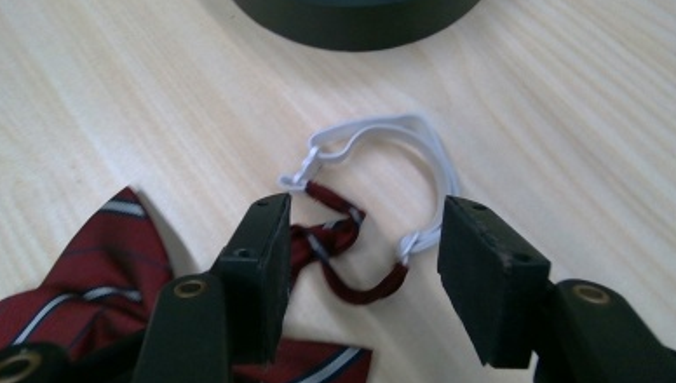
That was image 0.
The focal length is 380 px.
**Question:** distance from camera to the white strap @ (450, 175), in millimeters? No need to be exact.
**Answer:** 159mm

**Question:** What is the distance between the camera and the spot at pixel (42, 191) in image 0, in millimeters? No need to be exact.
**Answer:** 160mm

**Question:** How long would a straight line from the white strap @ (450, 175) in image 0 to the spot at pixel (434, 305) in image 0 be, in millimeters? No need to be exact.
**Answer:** 53mm

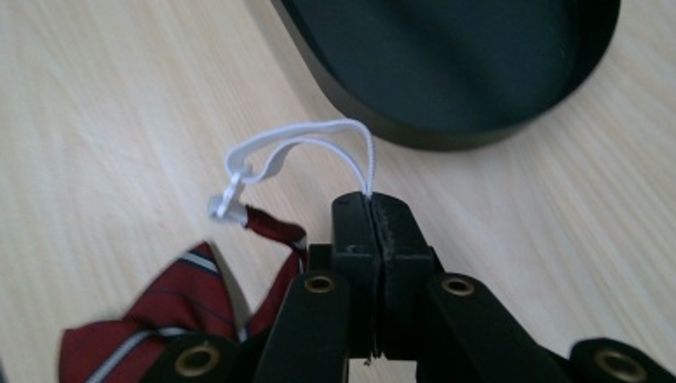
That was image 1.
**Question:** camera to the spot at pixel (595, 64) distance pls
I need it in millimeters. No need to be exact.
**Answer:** 184mm

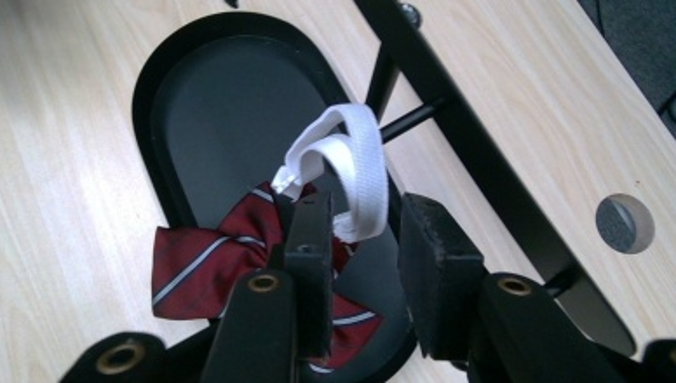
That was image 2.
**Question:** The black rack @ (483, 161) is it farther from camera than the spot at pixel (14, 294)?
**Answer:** nope

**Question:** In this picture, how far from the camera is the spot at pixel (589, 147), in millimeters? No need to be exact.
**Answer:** 326mm

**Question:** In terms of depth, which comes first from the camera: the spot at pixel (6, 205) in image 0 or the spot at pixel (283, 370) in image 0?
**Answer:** the spot at pixel (283, 370) in image 0

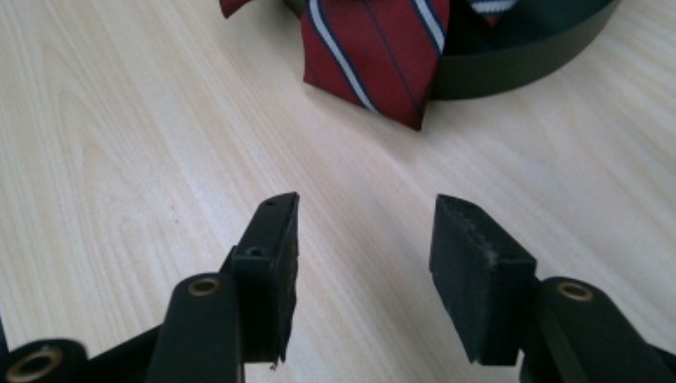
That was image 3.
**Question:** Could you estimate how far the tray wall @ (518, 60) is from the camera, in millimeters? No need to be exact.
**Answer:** 144mm

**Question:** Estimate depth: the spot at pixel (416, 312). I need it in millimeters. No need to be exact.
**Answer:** 144mm

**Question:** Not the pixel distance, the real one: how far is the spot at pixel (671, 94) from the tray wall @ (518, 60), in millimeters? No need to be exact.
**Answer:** 68mm

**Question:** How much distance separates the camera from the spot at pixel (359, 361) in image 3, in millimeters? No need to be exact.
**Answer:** 141mm

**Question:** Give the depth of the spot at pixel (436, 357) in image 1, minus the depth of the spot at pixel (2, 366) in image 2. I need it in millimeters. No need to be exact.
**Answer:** -189mm

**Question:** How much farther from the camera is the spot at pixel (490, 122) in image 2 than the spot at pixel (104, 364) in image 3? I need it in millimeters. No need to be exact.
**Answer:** 266mm

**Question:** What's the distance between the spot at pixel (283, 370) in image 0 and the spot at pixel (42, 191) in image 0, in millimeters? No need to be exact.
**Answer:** 130mm

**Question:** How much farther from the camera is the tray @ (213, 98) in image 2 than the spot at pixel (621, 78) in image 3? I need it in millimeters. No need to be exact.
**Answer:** 148mm

